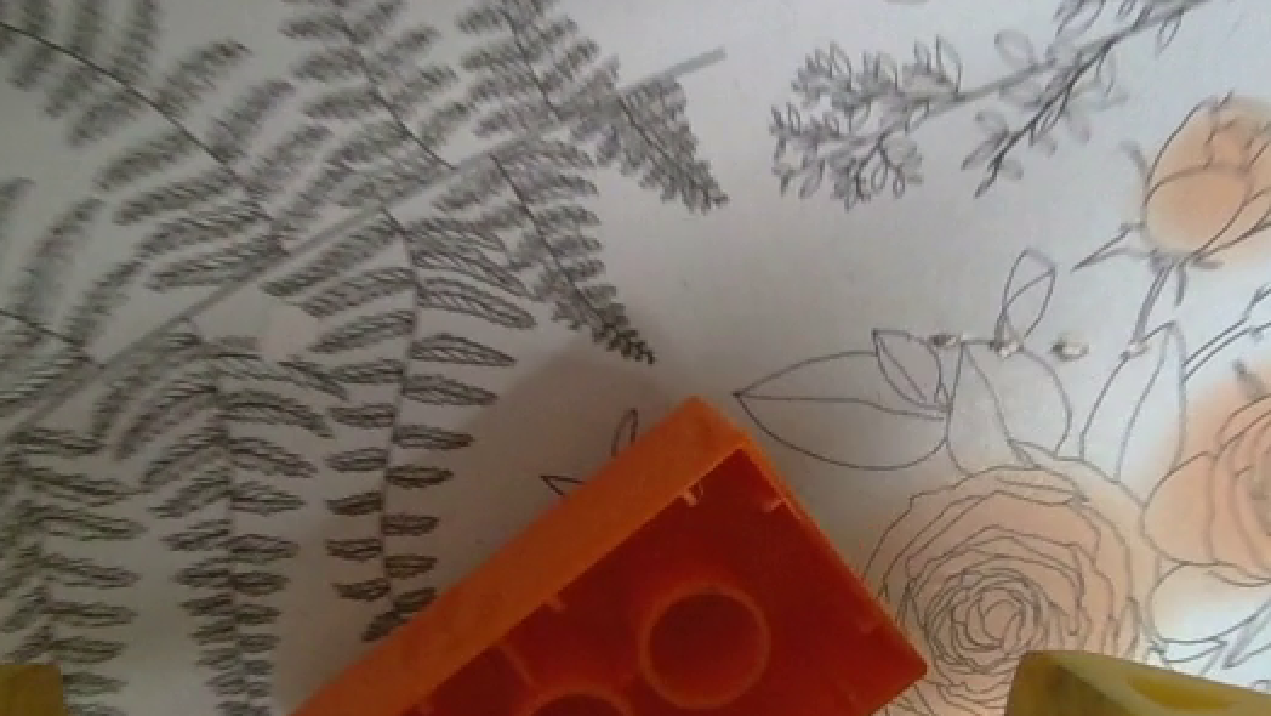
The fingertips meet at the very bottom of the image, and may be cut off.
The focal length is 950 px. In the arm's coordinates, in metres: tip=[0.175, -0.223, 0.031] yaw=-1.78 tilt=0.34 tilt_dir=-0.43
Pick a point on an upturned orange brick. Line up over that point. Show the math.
Upturned orange brick: at (585, 707)
Spot straight below the gripper: (535, 701)
Error right in the picture ~ 0.005 m
Error up in the picture ~ -0.001 m
Picture right, in the arm's axes = (cos(yaw), sin(yaw)) = (cos(-1.78), sin(-1.78)) = (-0.208, -0.978)
Picture up, in the arm's axes = (-sin(yaw), cos(yaw)) = (0.978, -0.208)
Move = error right * picture right + error up * picture up = 0.005 * (-0.208, -0.978) + (-0.001) * (0.978, -0.208) = (-0.002, -0.005) m
Goal = tip + move = (0.175, -0.223) + (-0.002, -0.005) = (0.173, -0.228) m
Length of the move = sqrt((-0.002)**2 + (-0.005)**2) = 0.005 m
Lined up already (within 0.02 m)? 0.005 < 0.02, so yes
